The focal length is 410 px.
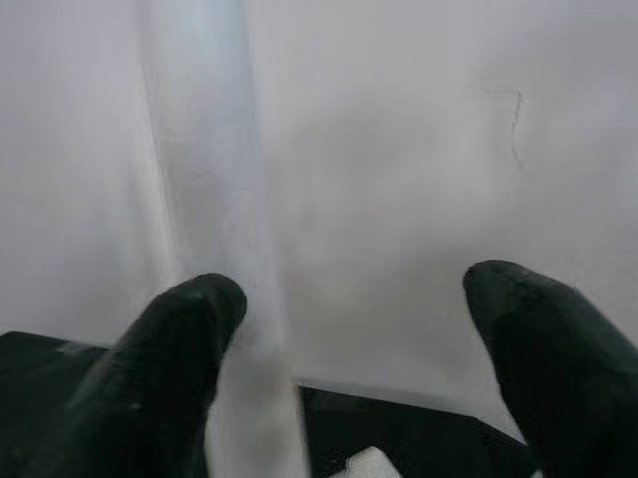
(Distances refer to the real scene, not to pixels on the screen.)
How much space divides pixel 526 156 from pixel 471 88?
0.06m

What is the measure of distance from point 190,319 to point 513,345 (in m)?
0.06

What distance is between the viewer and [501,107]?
280 mm

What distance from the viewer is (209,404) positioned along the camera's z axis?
0.08 m

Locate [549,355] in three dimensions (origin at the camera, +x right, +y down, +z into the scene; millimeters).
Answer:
(37, 19, 67)

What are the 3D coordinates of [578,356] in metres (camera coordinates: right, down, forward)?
(0.040, 0.018, 0.063)

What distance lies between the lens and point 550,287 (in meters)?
0.08

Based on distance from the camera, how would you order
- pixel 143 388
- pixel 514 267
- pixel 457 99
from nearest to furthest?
pixel 143 388, pixel 514 267, pixel 457 99

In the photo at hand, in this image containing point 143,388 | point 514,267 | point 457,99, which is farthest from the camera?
point 457,99

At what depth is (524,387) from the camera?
71 mm

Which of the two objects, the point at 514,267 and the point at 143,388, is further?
the point at 514,267

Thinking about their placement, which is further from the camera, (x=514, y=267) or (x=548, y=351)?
(x=514, y=267)

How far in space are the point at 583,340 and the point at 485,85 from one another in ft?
0.85

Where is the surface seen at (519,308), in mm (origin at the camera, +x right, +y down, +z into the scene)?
(37, 13, 76)

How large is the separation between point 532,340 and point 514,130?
25.2cm

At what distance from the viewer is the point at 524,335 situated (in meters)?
0.07

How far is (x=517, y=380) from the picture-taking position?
73 millimetres

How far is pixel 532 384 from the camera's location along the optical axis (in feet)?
0.23

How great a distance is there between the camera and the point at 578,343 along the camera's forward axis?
2.53 inches

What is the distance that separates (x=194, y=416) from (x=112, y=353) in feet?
0.06

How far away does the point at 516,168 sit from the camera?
289 millimetres

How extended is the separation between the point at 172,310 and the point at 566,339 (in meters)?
0.07
